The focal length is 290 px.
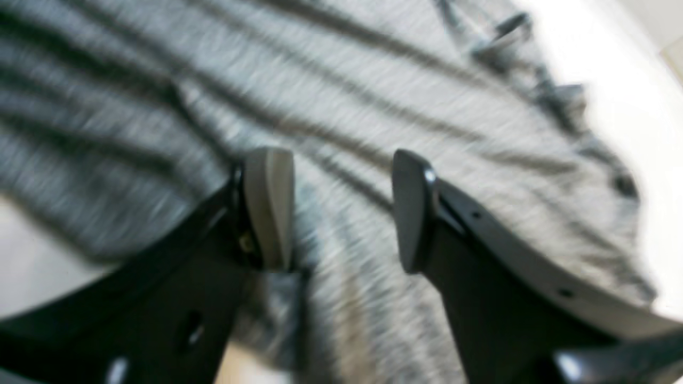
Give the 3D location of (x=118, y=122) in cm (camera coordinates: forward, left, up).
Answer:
(15.0, 11.6, 3.6)

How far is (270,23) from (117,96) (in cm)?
10.7

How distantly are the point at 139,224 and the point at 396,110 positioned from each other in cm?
17.7

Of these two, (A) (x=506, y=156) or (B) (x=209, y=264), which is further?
(A) (x=506, y=156)

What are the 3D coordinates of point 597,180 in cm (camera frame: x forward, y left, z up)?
(27.1, -23.7, 1.1)

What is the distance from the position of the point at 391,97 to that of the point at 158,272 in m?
0.198

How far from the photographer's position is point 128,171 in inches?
5.83

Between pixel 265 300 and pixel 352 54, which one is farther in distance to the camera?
pixel 352 54

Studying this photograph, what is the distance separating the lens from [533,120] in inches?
10.54

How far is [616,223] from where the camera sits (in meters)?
0.262

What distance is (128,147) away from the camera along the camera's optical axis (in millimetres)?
149

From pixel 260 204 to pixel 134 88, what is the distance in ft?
0.427

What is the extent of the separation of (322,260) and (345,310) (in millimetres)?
30

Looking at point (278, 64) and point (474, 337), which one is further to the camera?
point (278, 64)

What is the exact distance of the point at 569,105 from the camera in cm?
28.6

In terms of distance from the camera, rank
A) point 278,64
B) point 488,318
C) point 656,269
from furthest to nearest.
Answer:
1. point 656,269
2. point 278,64
3. point 488,318

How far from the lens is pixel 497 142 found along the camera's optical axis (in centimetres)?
24.3

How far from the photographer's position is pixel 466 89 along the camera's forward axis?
249 millimetres

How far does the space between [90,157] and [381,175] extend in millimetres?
161

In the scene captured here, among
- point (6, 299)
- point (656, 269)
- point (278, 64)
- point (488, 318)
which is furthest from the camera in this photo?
point (656, 269)

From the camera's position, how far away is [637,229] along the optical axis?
0.884 ft

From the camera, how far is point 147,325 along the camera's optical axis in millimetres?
55

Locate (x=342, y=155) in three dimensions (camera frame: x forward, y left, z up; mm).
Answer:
(193, 1, 25)
